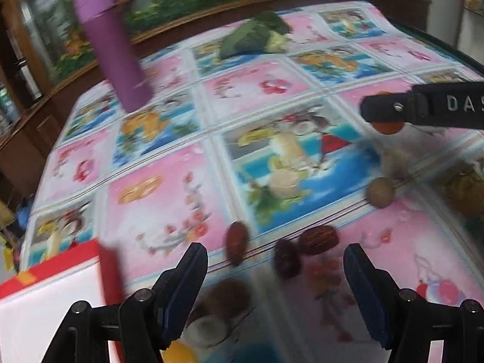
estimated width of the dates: 2 cm.
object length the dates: 3 cm.
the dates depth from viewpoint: 15 cm.
